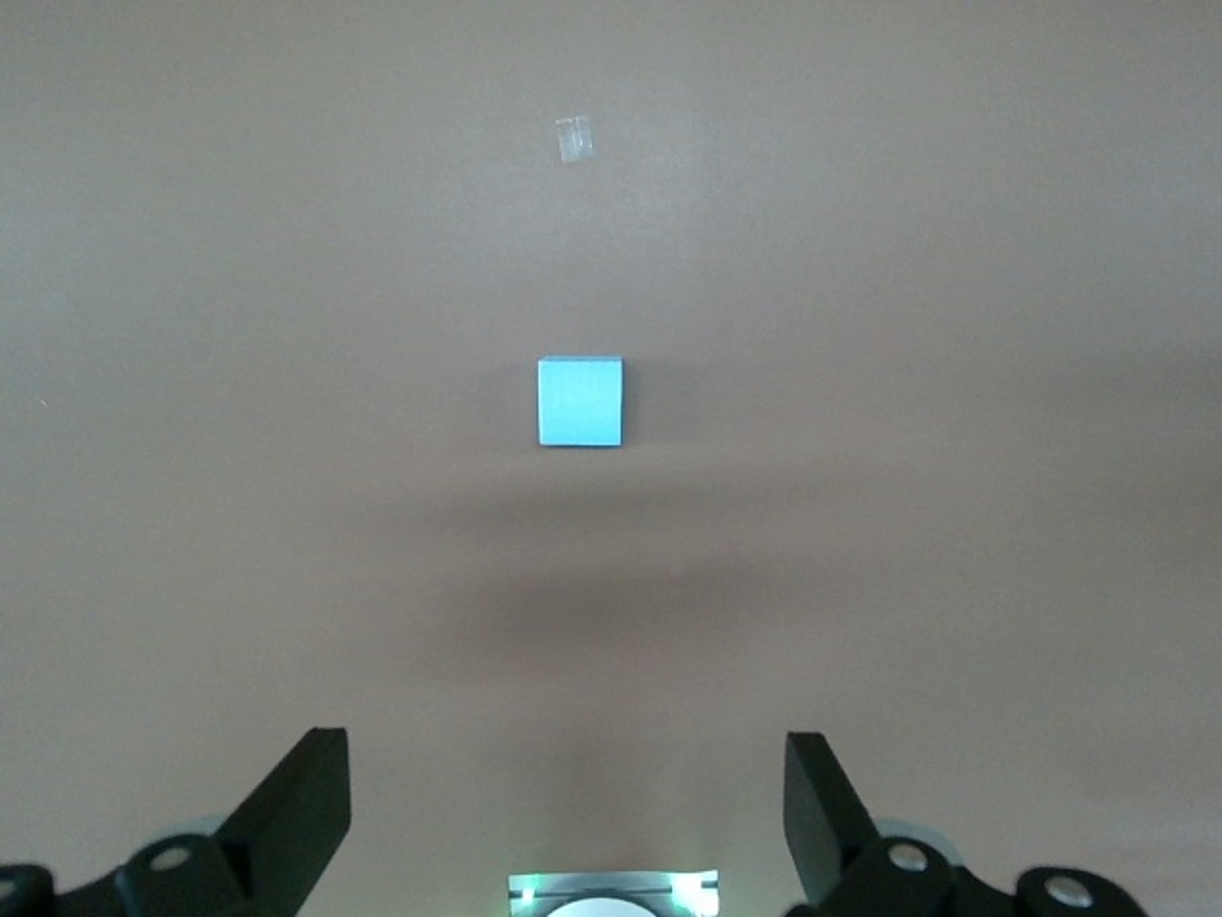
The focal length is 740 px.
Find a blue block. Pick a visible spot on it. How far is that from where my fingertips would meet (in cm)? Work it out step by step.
Where the fingertips would meet: pixel (570, 746), depth ≈ 16.4 cm
Blue block: pixel (579, 386), depth ≈ 53.5 cm
Forward = object depth − fingertip depth = 53.5 − 16.4 = 37.1 cm
Right of the fingertips ≈ -1.7 cm
Down from the fingertips ≈ -12.0 cm
Distance = √(forward² + right² + down²) = √(37.1² + (-1.7)² + (-12.0)²) = 39.0 cm
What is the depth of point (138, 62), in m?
0.542
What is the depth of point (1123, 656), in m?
0.637
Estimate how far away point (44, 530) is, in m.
0.620
